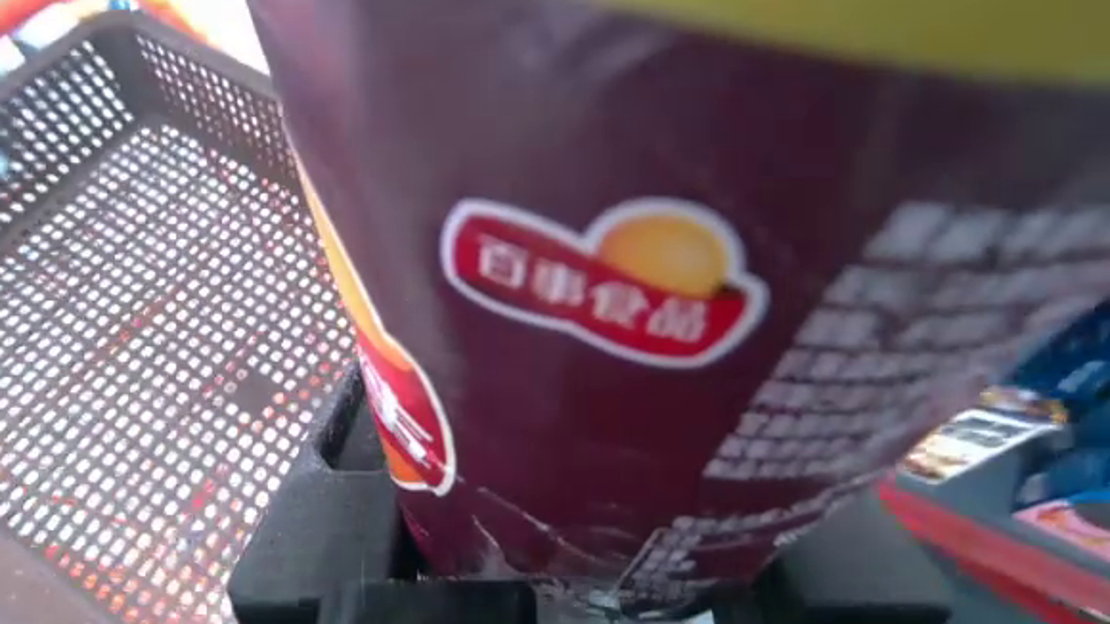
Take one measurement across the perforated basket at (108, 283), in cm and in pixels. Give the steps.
Actual size: about 34.1 cm
Opposite edges: (0, 528), (211, 50)
Size in the image = sqrt((211 - 0)^2 + (528 - 50)^2) = 522 px
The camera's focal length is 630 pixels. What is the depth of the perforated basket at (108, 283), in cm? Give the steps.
Depth = focal length * actual size / size in the image = 630 * 34.1 / 522 = 41.2 cm
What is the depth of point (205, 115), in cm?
46.5
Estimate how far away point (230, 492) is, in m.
0.386
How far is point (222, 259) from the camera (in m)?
0.440
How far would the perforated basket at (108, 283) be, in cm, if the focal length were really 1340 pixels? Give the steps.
Depth = focal length * actual size / size in the image = 1340 * 34.1 / 522 = 87.5 cm
